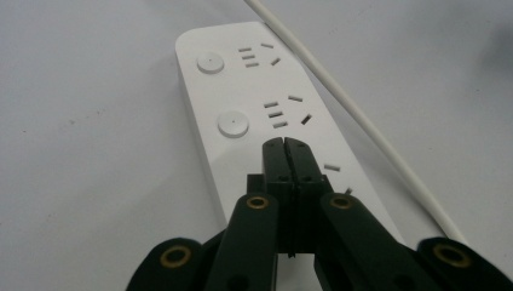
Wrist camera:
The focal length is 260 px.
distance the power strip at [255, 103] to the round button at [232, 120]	0.7in
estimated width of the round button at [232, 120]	0.6in
